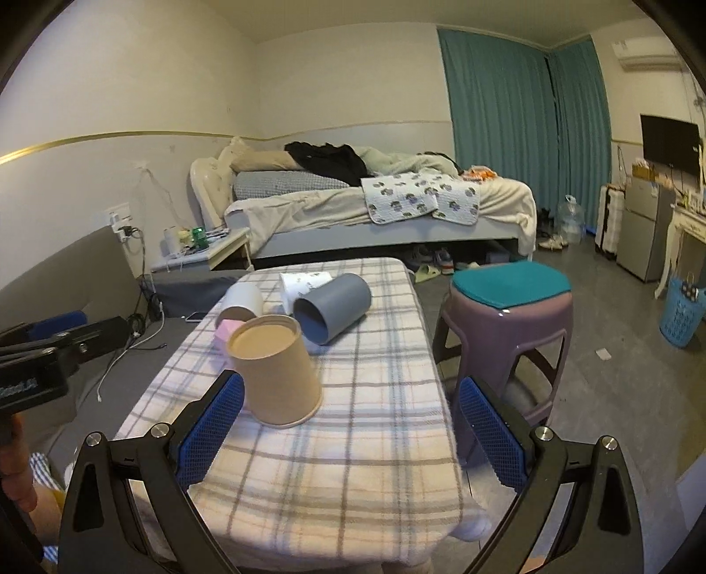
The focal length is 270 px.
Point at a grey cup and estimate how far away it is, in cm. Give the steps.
Pixel: (334, 305)
Edges: (321, 286), (346, 327)
Apparent size = √((346 − 321)² + (327 − 286)²) = 48 px
Actual size ≈ 6.6 cm
Distance from the camera = focal length × actual size / apparent size = 270 × 6.6 / 48 = 37.1 cm
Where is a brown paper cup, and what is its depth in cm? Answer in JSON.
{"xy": [268, 351], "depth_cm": 23.3}
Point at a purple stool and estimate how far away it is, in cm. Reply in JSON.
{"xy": [493, 337], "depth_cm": 48.5}
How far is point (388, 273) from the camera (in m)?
0.565
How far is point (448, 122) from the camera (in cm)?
245.2
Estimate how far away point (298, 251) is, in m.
1.593
